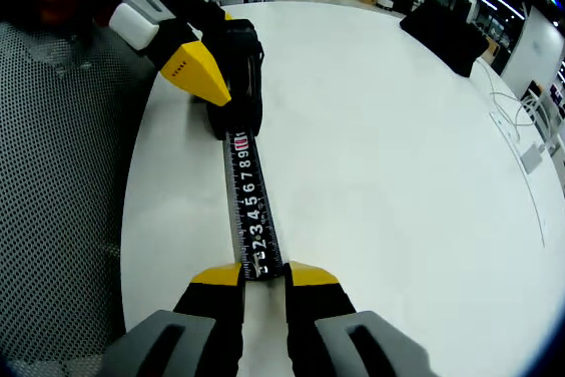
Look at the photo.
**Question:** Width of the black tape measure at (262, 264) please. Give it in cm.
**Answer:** 2.4

